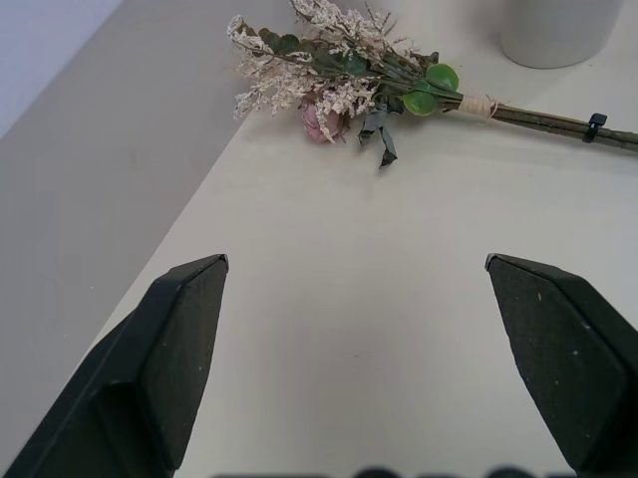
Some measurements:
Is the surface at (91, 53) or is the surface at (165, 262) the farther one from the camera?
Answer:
the surface at (91, 53)
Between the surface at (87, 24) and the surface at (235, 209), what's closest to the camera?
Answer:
the surface at (235, 209)
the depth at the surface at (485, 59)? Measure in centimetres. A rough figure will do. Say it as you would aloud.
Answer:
thirty-three centimetres
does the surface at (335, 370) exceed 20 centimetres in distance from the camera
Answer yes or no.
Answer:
yes
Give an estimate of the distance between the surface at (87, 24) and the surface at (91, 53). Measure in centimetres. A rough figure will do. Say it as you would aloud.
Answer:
four centimetres
